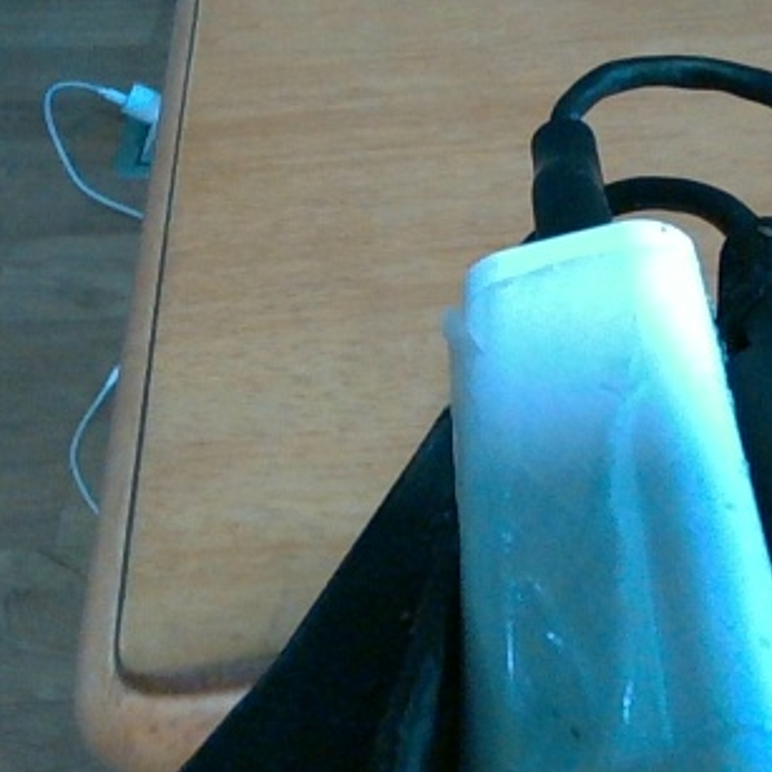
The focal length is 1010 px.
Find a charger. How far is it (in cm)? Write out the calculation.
Position in the image: (584, 358)
Edges: (461, 530), (754, 507)
Apparent span = sqrt((754 - 461)^2 + (530 - 507)^2) = 294 px
Actual span: about 2.1 cm
Depth = focal length * actual span / apparent span = 1010 * 2.1 / 294 = 7.2 cm
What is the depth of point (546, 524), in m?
0.070
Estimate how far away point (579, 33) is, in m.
0.298
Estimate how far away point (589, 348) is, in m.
0.077
